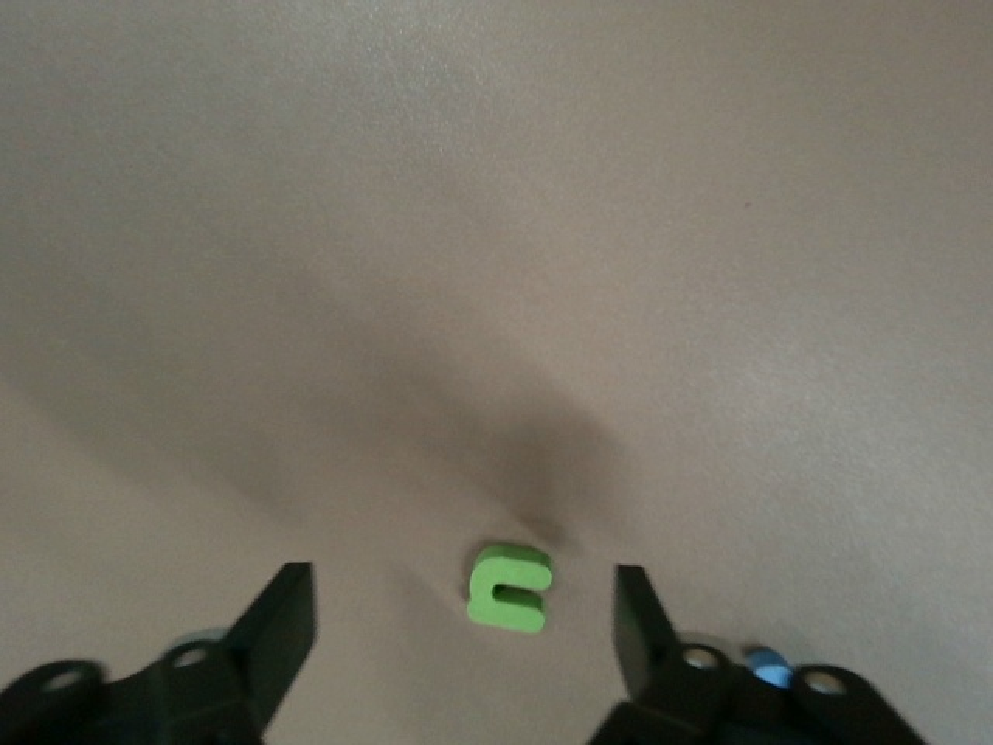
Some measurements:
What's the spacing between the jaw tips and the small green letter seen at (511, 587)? The gap is 1.1 in.
